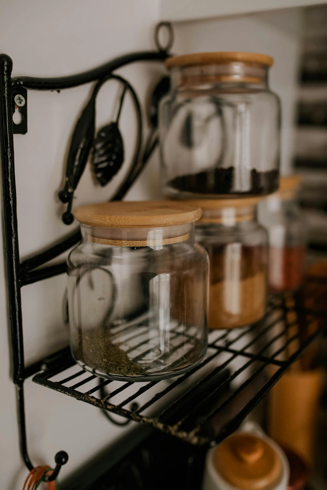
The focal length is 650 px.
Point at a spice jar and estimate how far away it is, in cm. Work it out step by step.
Position in the image: (138, 291)
Endpoints: (138, 203), (138, 381)
Span in pixels = 381 - 203 = 178 px
Real span: about 11.5 cm
Distance = focal length * real span / span in pixels = 650 * 11.5 / 178 = 42.0 cm
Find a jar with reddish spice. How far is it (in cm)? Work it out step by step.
Position in the image: (234, 260)
Endpoints: (228, 199), (240, 326)
Span in pixels = sqrt((240 - 228)^2 + (326 - 199)^2) = 128 px
Real span: about 9.9 cm
Distance = focal length * real span / span in pixels = 650 * 9.9 / 128 = 50.3 cm
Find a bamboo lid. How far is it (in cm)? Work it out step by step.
Position in the image: (138, 213)
Endpoints: (75, 215), (200, 212)
Span in pixels = sqrt((200 - 75)^2 + (215 - 212)^2) = 125 px
Real span: about 8.0 cm
Distance = focal length * real span / span in pixels = 650 * 8.0 / 125 = 41.6 cm
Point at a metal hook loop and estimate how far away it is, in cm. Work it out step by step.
Position in the image: (169, 36)
Endpoints: (164, 22), (164, 51)
Span in pixels = 51 - 22 = 29 px
Real span: about 2.4 cm
Distance = focal length * real span / span in pixels = 650 * 2.4 / 29 = 53.8 cm
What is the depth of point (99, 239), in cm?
41.9
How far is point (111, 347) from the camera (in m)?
0.415
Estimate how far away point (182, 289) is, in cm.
43.0
